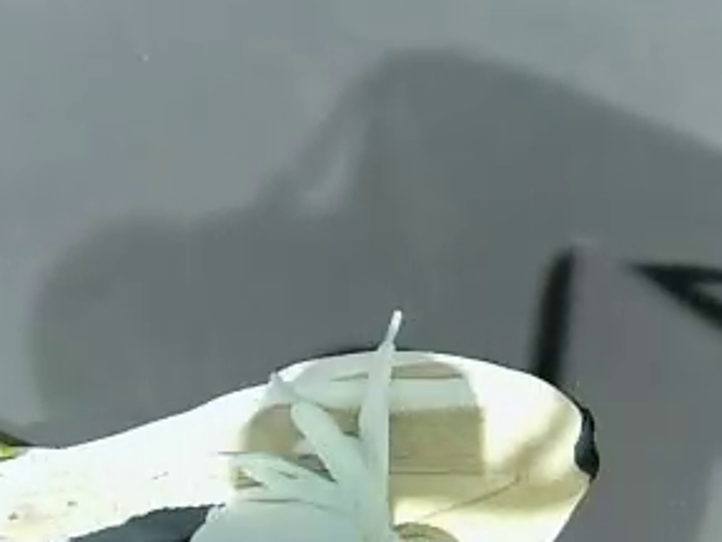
How long would a straight line from the shoe near (68,528) to the surface at (367,279) be (cm)? Return JSON.
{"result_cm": 15.6}
What's the z-distance of the shoe near (68,528) from the camera (cm)? Return JSON.
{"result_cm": 15.8}
How far back from the lens is the surface at (710,154) (cm)? Return JSON.
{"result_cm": 25.1}
For the surface at (121,209) and the surface at (485,450), whose distance to the camera is larger? Return JSON.
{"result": "surface at (121,209)"}
Camera distance of the surface at (259,327) (cm)? Return JSON.
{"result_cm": 21.7}
I want the depth gap: how far behind the surface at (367,279) is the surface at (577,6) (cm)? Return JSON.
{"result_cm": 4.1}
